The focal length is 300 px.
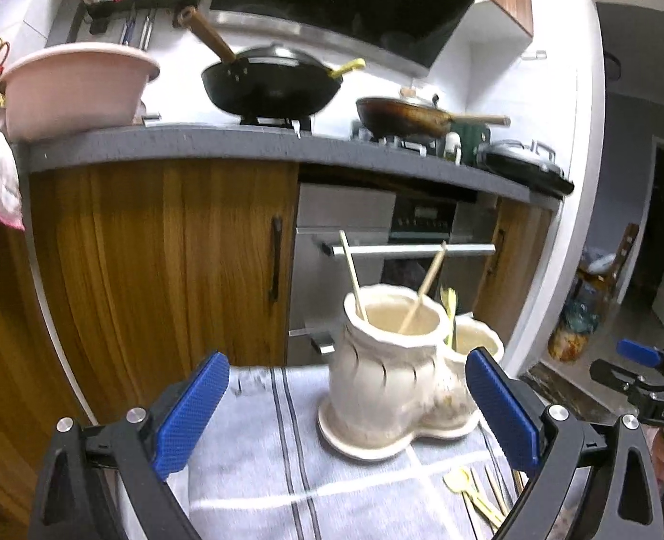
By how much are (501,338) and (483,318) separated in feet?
0.886

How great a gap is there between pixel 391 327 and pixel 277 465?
0.171 meters

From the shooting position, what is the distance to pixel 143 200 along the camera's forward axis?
364 mm

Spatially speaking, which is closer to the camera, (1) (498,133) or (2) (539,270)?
(2) (539,270)

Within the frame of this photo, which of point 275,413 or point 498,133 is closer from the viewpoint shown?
point 275,413

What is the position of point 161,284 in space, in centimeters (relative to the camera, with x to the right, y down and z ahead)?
(-27.9, 2.3, 42.3)

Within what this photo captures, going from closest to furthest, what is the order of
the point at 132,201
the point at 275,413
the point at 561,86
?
the point at 275,413, the point at 132,201, the point at 561,86

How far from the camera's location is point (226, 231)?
44.4cm

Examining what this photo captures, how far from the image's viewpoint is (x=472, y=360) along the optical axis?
0.104 meters

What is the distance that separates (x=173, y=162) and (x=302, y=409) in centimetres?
37.2

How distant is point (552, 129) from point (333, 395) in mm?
1267

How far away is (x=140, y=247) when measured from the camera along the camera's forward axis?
38.8 centimetres

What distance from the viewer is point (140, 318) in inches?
16.72

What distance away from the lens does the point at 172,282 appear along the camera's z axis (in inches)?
17.03

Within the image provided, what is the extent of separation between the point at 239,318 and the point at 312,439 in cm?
29.9

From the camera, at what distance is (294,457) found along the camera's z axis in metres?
0.241

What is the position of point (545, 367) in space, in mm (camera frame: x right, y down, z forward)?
(1091, 506, 1164)

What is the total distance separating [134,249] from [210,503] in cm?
36.9

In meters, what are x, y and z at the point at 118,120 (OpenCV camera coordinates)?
(-0.324, -0.223, 0.314)

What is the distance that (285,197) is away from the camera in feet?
1.528

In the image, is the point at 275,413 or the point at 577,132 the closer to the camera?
the point at 275,413

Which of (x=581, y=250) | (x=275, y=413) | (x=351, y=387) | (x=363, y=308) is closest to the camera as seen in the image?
(x=351, y=387)

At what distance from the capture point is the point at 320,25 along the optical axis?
2.470 feet
